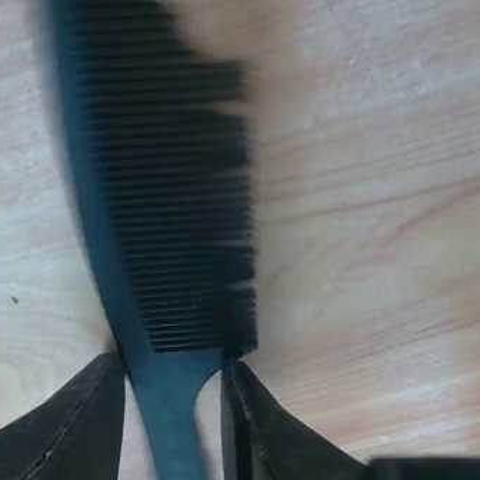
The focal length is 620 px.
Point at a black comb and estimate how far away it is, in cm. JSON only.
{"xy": [157, 146], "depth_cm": 11.5}
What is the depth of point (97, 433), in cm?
10.5
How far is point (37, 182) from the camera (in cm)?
12.2
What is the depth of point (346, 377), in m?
0.150
